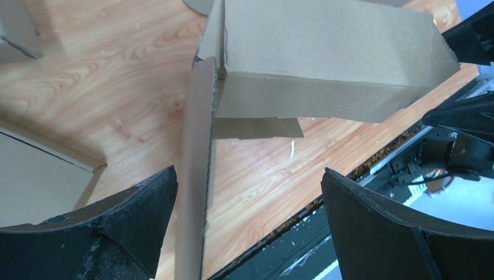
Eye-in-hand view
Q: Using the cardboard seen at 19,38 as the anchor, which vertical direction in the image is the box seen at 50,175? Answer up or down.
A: down
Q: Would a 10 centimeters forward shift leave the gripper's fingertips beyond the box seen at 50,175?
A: yes
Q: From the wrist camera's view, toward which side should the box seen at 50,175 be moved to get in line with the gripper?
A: right
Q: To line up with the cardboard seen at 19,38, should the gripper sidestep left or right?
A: left
